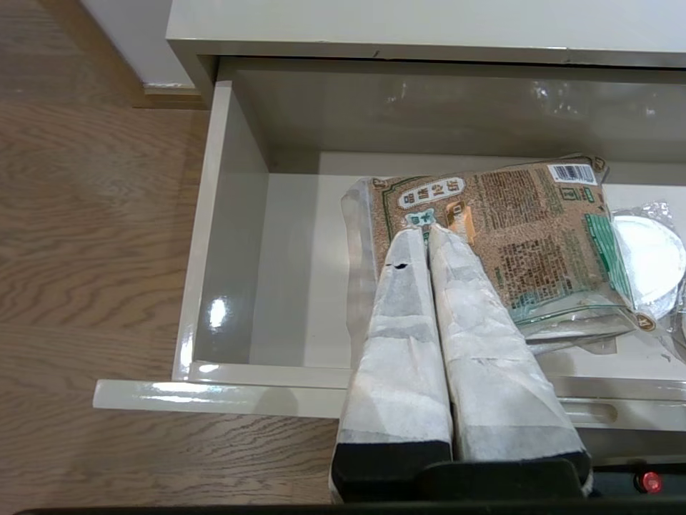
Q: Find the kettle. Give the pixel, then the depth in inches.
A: The camera can't see the kettle from here.
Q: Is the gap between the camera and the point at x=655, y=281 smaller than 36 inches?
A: Yes.
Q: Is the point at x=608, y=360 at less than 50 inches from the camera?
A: Yes.
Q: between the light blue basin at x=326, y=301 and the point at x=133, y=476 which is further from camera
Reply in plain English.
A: This photo doesn't show any light blue basin.
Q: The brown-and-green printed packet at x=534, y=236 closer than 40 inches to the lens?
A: Yes.
